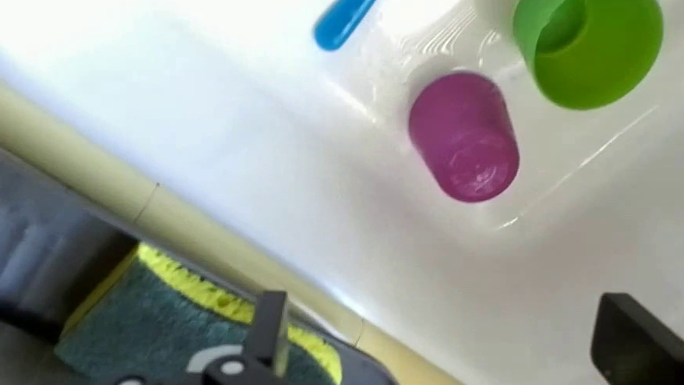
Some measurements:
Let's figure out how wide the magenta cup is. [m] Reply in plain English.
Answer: The breadth of the magenta cup is about 0.065 m.
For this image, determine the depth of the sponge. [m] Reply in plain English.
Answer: The camera sees the sponge at a depth of 0.250 m.
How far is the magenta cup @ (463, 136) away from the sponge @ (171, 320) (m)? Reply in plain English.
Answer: The real-world distance between the magenta cup and the sponge is approximately 0.229 m.
